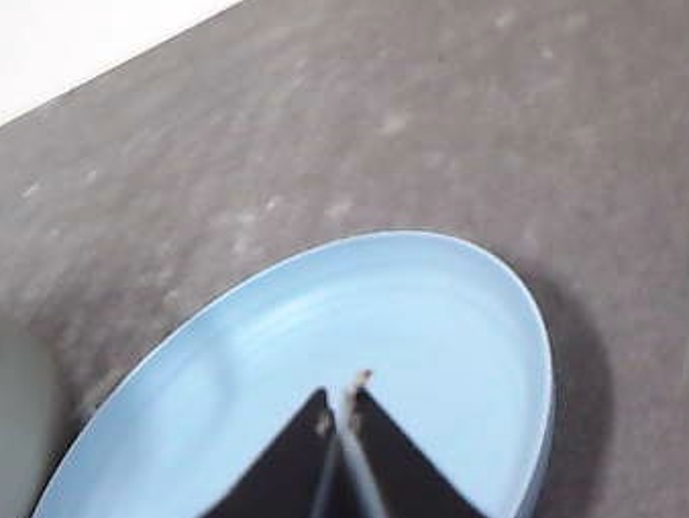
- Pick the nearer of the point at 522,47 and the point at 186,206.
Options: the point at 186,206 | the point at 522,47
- the point at 522,47
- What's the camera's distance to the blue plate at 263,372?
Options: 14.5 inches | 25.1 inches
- 14.5 inches
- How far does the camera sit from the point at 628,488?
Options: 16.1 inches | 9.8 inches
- 9.8 inches
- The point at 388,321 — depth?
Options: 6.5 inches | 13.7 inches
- 13.7 inches
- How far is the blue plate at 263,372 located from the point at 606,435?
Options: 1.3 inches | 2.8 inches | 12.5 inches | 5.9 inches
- 5.9 inches
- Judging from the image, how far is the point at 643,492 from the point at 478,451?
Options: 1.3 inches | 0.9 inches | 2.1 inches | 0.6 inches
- 2.1 inches
